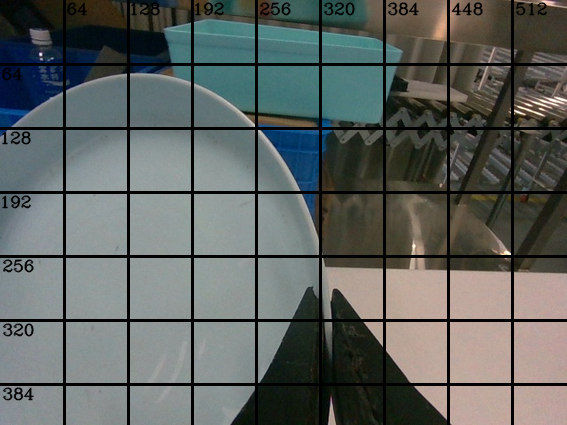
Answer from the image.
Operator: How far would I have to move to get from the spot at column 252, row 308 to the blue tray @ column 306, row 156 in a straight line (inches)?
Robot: 16.6 inches.
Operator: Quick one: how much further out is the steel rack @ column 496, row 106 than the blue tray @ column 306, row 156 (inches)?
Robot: 26.4 inches.
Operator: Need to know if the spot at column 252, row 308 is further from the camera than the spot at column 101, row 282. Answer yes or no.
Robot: No.
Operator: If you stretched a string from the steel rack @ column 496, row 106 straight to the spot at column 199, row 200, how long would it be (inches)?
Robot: 52.6 inches.
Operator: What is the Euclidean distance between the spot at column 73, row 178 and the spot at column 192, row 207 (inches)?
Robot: 2.3 inches.
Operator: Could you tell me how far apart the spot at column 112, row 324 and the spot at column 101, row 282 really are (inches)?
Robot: 0.7 inches.
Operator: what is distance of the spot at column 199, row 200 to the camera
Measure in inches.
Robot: 5.1 inches.
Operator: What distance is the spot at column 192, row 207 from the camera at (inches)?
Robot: 5.1 inches.
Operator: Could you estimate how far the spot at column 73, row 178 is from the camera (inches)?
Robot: 5.8 inches.
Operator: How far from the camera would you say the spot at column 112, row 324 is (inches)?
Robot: 5.2 inches.
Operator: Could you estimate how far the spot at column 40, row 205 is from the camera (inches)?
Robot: 5.8 inches.
